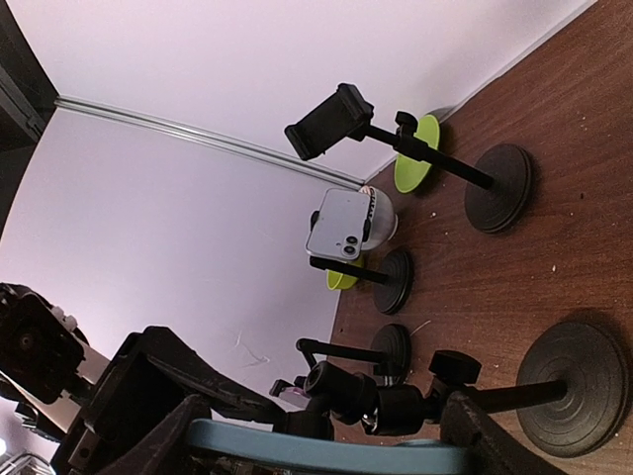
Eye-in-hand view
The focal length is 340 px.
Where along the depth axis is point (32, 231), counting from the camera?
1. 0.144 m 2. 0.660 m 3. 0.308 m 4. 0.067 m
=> 2
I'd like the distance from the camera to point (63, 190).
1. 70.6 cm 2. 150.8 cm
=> 1
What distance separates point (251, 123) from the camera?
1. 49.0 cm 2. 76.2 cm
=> 2
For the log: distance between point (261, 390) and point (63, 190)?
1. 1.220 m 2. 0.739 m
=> 2
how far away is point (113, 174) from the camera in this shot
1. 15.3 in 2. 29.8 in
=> 2
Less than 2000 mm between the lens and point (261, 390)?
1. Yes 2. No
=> 1
